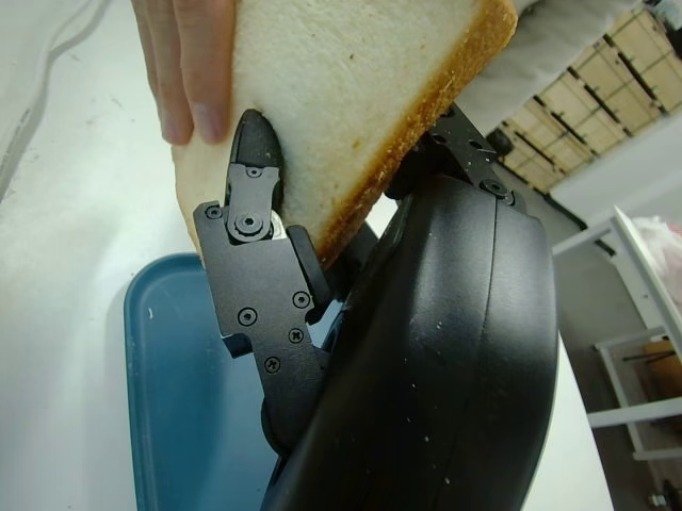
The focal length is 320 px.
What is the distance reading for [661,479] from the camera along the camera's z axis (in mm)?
2213

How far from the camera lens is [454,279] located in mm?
63

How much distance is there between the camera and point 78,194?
0.635 feet

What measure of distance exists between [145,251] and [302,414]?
0.577ft

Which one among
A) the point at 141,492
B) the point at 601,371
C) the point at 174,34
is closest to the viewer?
the point at 174,34

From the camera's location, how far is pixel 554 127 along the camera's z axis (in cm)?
360.1

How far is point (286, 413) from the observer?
0.211 ft

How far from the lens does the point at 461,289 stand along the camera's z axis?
0.06 meters

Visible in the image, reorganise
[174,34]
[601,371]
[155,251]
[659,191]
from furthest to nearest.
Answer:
[659,191] → [601,371] → [155,251] → [174,34]

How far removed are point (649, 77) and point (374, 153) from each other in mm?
4961

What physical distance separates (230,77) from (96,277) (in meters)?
0.14

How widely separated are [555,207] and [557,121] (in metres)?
1.30

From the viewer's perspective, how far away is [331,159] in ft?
0.31

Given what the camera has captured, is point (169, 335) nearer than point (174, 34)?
No

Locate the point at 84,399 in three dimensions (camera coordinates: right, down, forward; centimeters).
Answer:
(-11.4, 7.0, 14.8)

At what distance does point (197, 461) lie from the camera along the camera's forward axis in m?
0.16

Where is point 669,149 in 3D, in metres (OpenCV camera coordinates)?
(3.831, -1.132, 3.469)

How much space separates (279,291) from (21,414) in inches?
5.82

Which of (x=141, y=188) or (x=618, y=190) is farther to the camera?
(x=618, y=190)

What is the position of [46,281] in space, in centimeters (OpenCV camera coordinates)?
(-14.6, 1.6, 16.3)

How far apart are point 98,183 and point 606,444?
10.174 ft

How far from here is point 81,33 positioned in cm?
25.6
